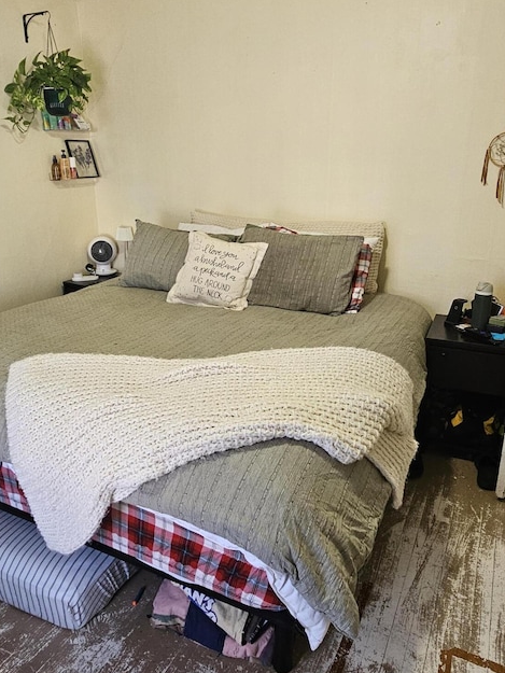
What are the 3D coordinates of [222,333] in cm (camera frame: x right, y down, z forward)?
(-13, -1, 219)

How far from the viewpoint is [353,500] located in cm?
140

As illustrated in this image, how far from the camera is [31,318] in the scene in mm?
2307

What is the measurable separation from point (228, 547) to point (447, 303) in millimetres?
1999

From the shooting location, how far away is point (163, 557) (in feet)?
4.87

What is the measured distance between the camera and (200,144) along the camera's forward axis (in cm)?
325

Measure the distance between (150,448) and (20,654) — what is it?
2.68ft

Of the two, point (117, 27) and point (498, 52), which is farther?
point (117, 27)

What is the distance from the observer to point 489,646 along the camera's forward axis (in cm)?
163

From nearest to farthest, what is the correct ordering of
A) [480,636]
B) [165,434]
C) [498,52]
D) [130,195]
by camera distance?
1. [165,434]
2. [480,636]
3. [498,52]
4. [130,195]

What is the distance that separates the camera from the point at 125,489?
1358 millimetres

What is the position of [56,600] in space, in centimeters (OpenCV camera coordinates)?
(-60, 81, 162)

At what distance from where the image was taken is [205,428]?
138cm

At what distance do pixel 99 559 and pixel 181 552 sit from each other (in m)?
0.43

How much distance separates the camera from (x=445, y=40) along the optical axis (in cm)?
254

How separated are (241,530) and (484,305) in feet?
5.51

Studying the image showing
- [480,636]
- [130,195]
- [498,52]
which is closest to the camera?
[480,636]

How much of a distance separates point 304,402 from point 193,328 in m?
0.89

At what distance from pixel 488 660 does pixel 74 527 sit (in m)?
1.26

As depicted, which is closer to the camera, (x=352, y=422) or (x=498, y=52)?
(x=352, y=422)

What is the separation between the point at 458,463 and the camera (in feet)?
8.48

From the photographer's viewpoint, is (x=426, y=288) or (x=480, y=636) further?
(x=426, y=288)

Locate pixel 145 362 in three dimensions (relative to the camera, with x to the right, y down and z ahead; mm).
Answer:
(-363, 88, 1798)
